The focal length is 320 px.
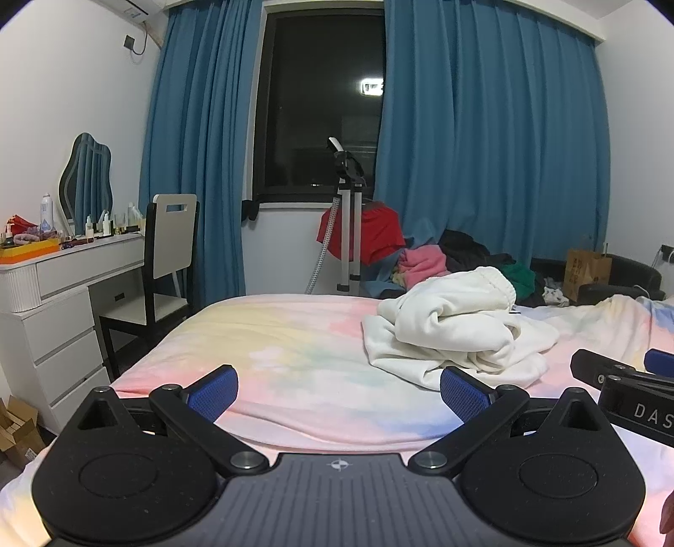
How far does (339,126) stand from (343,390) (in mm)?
1852

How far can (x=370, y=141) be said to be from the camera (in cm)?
181.6

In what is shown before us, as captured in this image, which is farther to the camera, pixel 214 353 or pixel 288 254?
pixel 288 254

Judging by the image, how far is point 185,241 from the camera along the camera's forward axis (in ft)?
4.75

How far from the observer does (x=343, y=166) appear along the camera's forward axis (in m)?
1.27

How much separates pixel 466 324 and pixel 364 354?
0.18 metres

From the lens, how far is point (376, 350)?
545 mm

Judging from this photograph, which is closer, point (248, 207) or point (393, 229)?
point (393, 229)

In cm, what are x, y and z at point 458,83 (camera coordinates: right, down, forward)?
(70.8, -125.9, 147.8)

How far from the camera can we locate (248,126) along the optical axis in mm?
1838

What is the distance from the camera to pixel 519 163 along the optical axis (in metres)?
1.57

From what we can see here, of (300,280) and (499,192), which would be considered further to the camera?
(300,280)

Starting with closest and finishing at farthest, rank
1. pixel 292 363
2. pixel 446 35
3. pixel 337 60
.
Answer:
pixel 292 363, pixel 446 35, pixel 337 60

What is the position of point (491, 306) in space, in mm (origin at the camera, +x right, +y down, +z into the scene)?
(277, 24, 531)

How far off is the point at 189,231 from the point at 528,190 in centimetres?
193.3

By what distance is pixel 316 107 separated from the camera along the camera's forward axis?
5.993ft

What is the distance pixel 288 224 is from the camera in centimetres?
195.8

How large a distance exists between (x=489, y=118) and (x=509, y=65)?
1.440 ft

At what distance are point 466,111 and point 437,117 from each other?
0.643ft

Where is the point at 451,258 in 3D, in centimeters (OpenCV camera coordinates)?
(57.4, -18.4, 154.9)

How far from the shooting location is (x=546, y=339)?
1.812ft

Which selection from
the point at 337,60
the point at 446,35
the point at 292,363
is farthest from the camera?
the point at 337,60

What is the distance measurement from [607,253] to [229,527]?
7.771 feet
